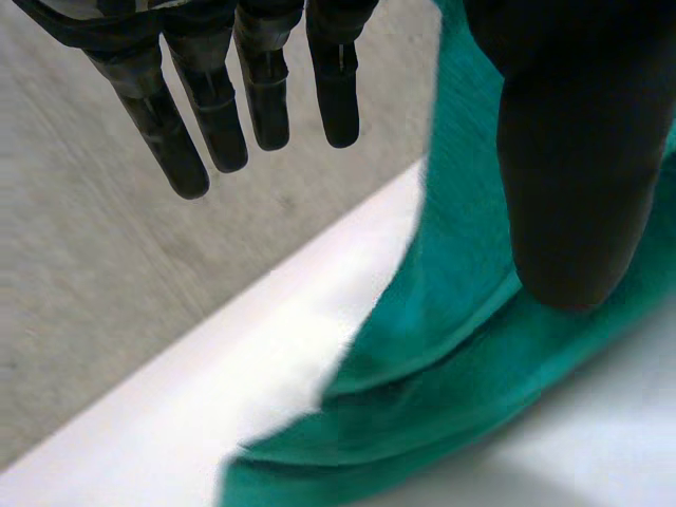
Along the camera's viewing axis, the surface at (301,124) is 69.0 cm out.
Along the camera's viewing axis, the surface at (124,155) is 55.4 cm out.
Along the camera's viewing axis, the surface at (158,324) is 58.0 cm out.
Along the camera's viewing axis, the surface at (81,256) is 53.1 cm out.
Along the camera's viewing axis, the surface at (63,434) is 49.4 cm out.
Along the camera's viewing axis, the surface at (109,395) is 53.6 cm out.
